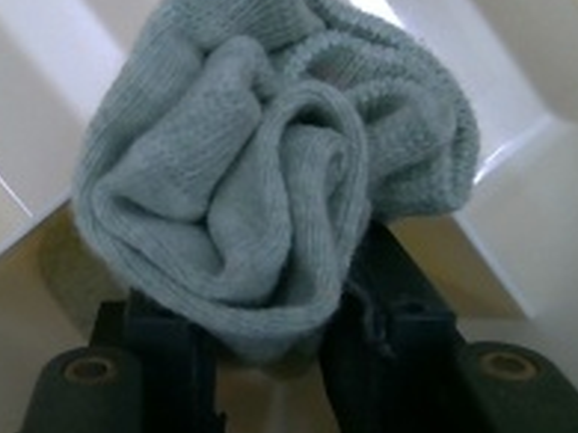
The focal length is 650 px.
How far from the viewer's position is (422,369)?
72 mm

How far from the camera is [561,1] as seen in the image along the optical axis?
147mm

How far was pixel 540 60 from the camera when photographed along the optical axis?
0.484 feet

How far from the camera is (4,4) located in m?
0.127

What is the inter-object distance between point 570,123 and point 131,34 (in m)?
0.097

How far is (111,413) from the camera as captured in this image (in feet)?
0.194

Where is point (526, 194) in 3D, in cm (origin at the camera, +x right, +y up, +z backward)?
(5.0, 0.5, -14.5)

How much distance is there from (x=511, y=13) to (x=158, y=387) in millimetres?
115

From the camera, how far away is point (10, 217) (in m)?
0.132

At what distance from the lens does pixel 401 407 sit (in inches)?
2.86

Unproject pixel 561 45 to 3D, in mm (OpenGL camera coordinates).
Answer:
(58, 37, -148)

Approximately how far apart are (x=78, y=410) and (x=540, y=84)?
0.125m

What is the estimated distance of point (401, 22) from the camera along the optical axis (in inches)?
5.57

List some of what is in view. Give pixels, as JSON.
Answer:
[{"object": "crumpled grey-green sock", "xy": [274, 146]}]

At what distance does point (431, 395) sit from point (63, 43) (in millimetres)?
101
